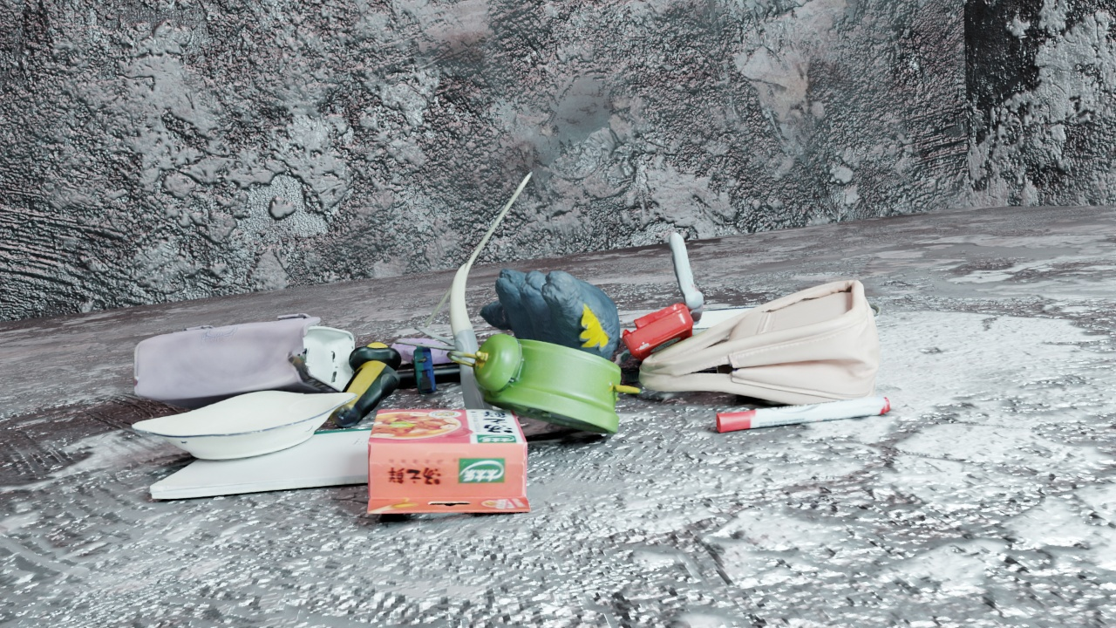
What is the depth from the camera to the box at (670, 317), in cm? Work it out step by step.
Edges: (684, 243), (631, 355)
True size parallel to the image plane ~ 13.8 cm
Apparent size = sqrt((684 - 631)**2 + (355 - 243)**2) = 124 px
Focal length ~ 800 px
Depth = focal length * true size / apparent size = 800 * 13.8 / 124 = 89.0 cm
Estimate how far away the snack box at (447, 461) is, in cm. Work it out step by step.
Edges: (368, 462), (527, 460)
True size parallel to the image plane ~ 11.9 cm
Apparent size = sqrt((527 - 368)**2 + (462 - 460)**2) = 159 px
Depth = focal length * true size / apparent size = 800 * 11.9 / 159 = 59.9 cm
